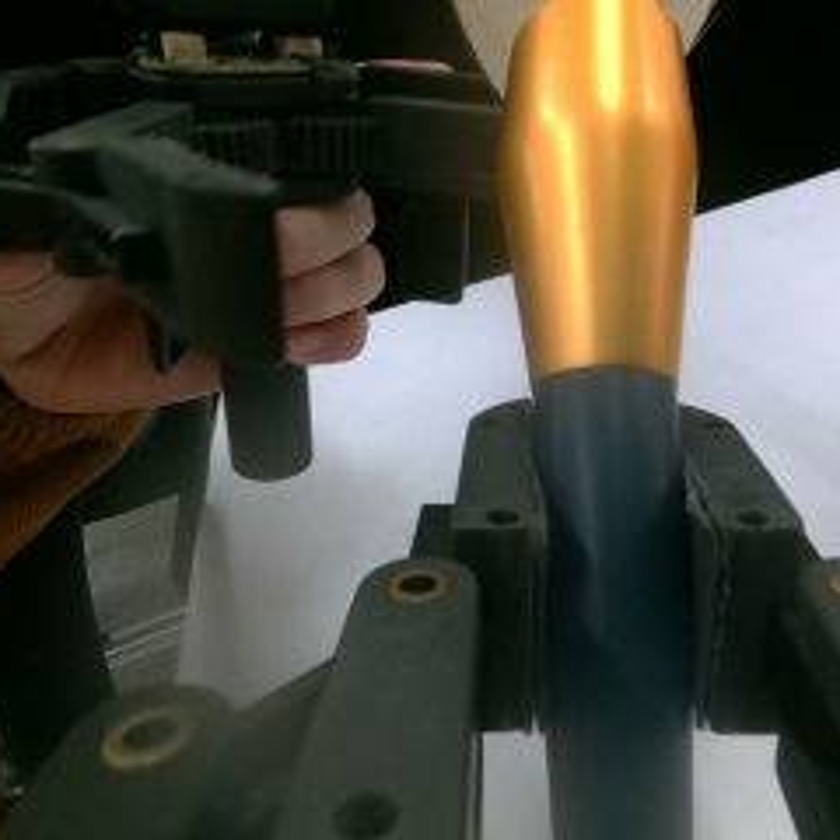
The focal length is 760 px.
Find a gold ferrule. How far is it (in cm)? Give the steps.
Location: (596, 159)
Edge pixels: (502, 190), (691, 190)
Span in pixels = 691 - 502 = 189 px
Physical span ≈ 2.0 cm
Depth = focal length * physical span / span in pixels = 760 * 2.0 / 189 = 8.0 cm
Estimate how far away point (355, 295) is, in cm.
19.5
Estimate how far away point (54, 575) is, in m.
0.451
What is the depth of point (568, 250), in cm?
7.7
